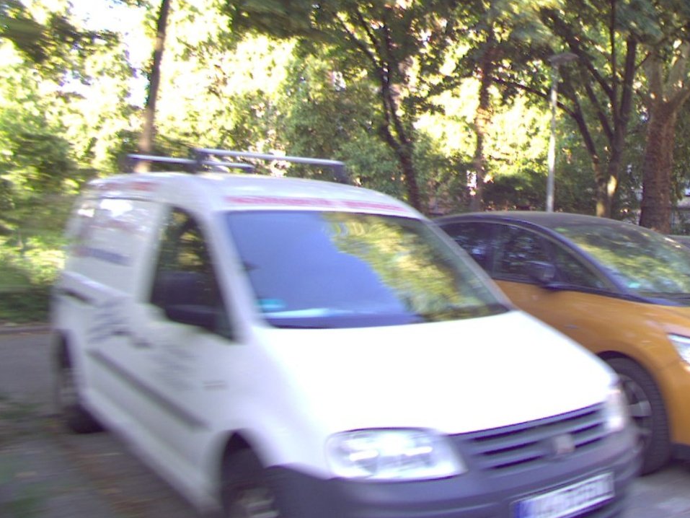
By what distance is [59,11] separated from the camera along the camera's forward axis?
2059mm

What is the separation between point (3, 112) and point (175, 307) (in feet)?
116

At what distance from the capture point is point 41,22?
209 centimetres

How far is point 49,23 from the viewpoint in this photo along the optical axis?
2094 mm

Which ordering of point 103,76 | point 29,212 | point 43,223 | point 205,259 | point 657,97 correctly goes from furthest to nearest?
point 103,76 > point 657,97 > point 205,259 > point 43,223 > point 29,212

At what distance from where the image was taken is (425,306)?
3726mm

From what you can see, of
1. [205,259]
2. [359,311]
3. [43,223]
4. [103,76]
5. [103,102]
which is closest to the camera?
[43,223]

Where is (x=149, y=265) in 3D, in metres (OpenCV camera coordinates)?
(-1.04, 0.03, 4.17)

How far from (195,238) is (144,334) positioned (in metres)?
0.59

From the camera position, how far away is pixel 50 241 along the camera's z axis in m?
1.95

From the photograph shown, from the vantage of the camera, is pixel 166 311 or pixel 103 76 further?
pixel 103 76

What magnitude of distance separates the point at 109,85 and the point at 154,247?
45.5m

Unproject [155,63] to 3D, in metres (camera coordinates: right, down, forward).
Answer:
(-2.68, -2.75, 10.91)

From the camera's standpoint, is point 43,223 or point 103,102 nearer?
point 43,223

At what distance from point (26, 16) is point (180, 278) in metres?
1.45

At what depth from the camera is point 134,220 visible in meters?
4.59

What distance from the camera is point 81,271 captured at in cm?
533

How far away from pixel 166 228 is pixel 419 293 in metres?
1.46

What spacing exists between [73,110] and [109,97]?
6.29 m

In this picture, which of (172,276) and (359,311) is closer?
(359,311)

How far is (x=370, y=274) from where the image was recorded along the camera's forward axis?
193 inches

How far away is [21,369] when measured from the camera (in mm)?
7048

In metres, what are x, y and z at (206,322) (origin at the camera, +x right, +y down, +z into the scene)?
(-0.61, 0.27, 3.41)
